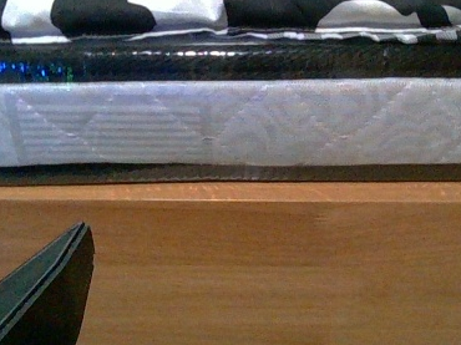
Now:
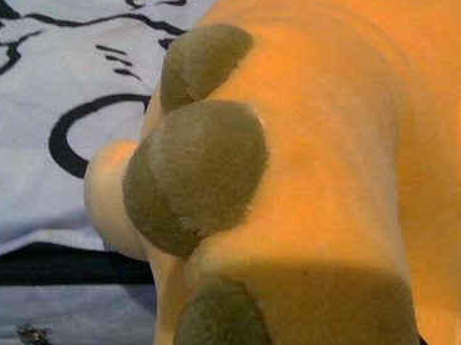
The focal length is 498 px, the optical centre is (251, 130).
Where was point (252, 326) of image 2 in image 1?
on the gripper
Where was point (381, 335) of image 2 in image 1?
on the gripper
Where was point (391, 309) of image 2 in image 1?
on the gripper
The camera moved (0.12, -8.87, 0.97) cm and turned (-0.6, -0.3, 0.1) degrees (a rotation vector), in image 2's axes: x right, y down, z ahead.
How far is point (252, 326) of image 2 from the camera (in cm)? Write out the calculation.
Same point in image 1: it moves with the camera, so can't triangulate
Depth ≈ 6.0 cm
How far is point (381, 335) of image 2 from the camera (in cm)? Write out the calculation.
Same point in image 1: it moves with the camera, so can't triangulate
Depth ≈ 6.2 cm
